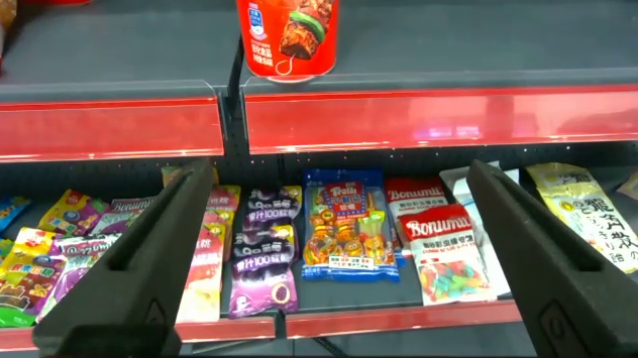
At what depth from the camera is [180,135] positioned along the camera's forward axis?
22.6 cm

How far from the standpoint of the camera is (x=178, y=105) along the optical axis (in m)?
0.220

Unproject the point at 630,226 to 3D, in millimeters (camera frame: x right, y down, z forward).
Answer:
(606, 92, 644)

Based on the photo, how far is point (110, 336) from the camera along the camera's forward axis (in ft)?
0.202

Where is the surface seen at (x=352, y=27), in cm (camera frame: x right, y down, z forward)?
(2.8, -12.7, 28.1)

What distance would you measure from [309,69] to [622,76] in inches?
8.45

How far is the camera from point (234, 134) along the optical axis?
0.765 ft

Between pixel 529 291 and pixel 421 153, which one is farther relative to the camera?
pixel 421 153

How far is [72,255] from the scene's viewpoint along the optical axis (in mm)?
556

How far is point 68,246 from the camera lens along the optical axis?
565 millimetres

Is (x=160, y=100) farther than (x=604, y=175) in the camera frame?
No

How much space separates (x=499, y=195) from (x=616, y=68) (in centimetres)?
21.2

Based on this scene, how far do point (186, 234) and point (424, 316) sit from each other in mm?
525

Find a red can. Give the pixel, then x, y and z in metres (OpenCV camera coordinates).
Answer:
(288, 38), at (-0.019, -0.085, 0.203)

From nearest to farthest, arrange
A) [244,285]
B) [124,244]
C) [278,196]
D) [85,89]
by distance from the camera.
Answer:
1. [124,244]
2. [85,89]
3. [244,285]
4. [278,196]

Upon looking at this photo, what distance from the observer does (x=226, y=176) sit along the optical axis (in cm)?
68.3

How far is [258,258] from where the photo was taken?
0.562m

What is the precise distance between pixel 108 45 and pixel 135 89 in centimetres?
7.7
